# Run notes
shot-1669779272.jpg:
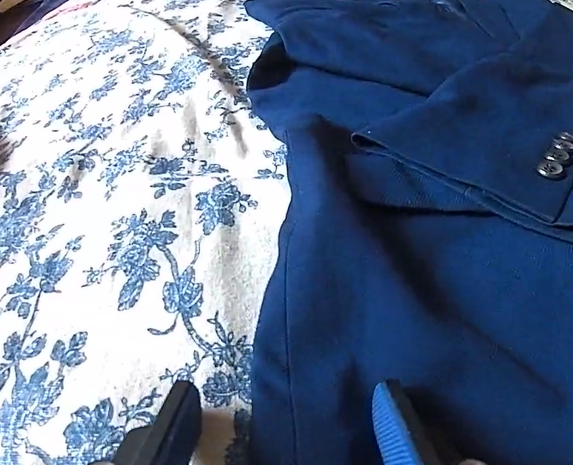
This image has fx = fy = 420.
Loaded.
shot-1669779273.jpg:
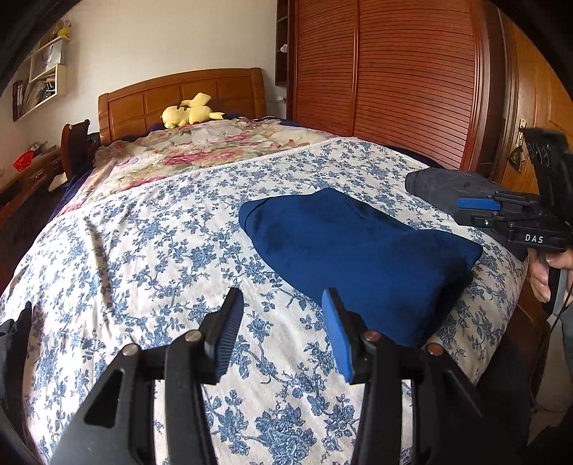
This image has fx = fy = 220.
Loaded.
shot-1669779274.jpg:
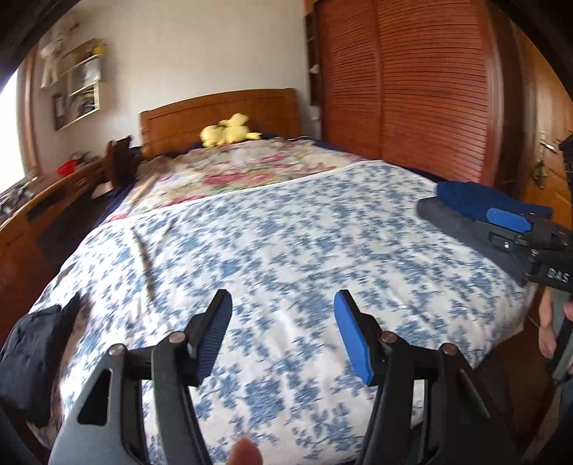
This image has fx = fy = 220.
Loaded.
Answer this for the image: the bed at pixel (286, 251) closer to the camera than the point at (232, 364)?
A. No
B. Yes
A.
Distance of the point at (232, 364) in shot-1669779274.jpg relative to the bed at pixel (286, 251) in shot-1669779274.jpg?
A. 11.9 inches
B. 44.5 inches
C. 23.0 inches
A.
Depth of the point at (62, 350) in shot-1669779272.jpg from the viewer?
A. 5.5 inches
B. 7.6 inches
A.
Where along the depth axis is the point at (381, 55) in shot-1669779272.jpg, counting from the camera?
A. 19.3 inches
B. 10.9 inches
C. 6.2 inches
B.
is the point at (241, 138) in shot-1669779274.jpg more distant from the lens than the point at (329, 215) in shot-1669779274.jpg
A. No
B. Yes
B.
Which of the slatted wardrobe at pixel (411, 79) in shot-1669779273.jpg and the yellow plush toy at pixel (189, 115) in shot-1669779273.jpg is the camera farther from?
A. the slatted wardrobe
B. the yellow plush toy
B.
